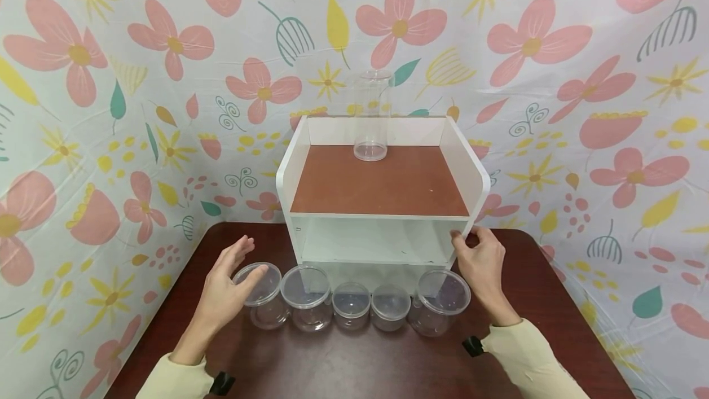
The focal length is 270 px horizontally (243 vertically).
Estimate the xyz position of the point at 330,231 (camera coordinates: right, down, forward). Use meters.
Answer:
(-0.054, 0.082, 0.606)

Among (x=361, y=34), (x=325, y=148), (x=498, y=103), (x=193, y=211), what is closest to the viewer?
(x=361, y=34)

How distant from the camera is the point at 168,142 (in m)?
0.62

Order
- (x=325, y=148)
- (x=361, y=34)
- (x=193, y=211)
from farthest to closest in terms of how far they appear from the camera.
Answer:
1. (x=193, y=211)
2. (x=325, y=148)
3. (x=361, y=34)

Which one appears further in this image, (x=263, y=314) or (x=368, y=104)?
(x=263, y=314)

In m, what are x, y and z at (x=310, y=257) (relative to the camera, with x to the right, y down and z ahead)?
(-0.093, 0.136, 0.563)

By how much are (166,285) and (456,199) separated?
27.97 inches

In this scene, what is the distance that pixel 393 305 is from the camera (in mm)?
573

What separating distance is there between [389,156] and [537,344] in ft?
1.44

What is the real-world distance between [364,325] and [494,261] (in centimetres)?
34.9

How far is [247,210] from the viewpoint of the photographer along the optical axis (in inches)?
32.58

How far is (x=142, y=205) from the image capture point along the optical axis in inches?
20.60

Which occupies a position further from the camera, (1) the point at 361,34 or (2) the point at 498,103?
(2) the point at 498,103

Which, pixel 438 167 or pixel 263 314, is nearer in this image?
pixel 438 167

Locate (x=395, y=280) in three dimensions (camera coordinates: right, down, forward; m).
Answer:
(0.101, 0.222, 0.663)

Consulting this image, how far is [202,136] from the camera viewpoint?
63.6 cm

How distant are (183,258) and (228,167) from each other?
0.981 feet

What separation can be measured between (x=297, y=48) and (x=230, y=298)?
48.1cm

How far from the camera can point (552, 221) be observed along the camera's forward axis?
0.77 meters

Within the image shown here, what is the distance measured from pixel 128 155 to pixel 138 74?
0.18 m

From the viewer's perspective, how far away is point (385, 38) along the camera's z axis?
0.48 meters

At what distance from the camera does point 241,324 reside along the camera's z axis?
60.4cm

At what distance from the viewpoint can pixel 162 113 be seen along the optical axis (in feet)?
1.90
